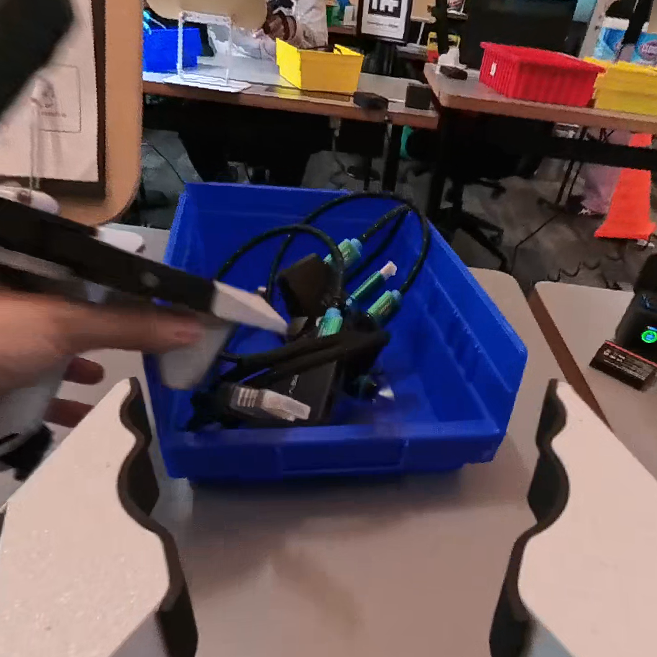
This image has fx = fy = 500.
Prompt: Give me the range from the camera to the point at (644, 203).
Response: roughly 117.4 inches

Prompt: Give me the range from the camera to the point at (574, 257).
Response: roughly 109.7 inches

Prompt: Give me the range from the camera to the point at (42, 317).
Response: roughly 8.0 inches

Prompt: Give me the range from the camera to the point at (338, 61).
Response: roughly 66.7 inches

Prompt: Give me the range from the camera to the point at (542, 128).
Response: roughly 66.3 inches

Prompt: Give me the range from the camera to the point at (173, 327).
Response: roughly 9.5 inches

